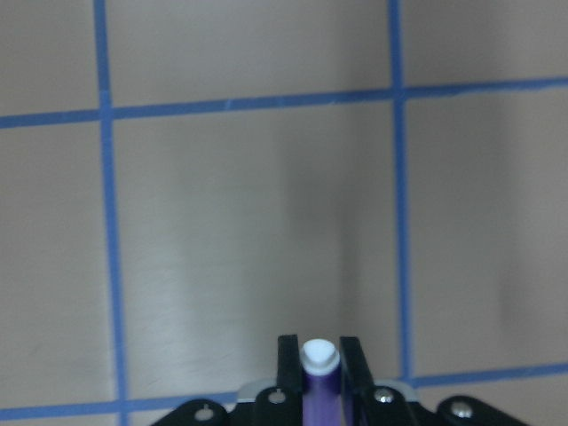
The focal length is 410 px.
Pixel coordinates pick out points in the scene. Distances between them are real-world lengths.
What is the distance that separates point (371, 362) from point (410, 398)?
10.05 inches

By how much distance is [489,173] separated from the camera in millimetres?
352

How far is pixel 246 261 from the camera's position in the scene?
347 millimetres

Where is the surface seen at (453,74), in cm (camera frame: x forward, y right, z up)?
(34.8, 14.2, 11.9)

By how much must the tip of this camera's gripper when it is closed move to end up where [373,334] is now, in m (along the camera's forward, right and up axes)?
(0.191, 0.062, -0.045)

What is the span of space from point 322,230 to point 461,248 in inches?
4.72

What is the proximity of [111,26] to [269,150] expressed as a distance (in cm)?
16.5

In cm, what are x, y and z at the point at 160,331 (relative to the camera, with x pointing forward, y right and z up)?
(34.6, -10.6, -9.8)

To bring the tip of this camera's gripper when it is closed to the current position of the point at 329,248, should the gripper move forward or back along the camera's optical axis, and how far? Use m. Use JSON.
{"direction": "forward", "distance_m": 0.189}

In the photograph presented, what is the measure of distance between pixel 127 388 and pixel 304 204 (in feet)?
0.705

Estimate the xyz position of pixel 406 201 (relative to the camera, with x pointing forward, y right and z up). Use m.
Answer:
(0.350, 0.102, 0.011)

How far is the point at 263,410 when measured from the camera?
107 mm

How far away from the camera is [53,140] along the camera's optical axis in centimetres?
34.0

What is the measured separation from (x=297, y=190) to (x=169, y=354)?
0.176 m

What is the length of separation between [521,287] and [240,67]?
30.4 centimetres

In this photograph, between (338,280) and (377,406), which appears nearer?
(377,406)

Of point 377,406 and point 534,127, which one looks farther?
point 534,127

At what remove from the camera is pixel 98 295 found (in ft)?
1.128

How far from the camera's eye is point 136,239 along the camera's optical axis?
1.128 feet

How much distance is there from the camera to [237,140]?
34.5 cm

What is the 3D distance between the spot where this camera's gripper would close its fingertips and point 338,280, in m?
0.192

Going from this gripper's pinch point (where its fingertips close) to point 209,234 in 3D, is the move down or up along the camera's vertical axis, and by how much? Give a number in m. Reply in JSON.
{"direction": "up", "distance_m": 0.041}

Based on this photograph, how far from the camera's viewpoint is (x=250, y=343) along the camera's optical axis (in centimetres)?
34.8

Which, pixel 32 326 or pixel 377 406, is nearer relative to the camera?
pixel 377 406

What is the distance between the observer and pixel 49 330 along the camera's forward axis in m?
0.343
